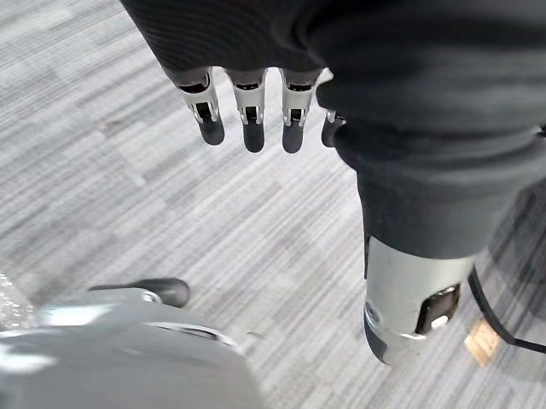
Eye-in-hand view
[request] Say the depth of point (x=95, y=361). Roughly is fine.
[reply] Roughly 5 in.
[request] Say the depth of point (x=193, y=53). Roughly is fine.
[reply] Roughly 3 in.
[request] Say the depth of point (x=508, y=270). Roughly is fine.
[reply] Roughly 32 in.
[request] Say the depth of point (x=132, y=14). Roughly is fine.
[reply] Roughly 3 in.
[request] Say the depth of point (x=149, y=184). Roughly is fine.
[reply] Roughly 21 in.
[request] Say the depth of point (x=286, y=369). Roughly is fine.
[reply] Roughly 21 in.
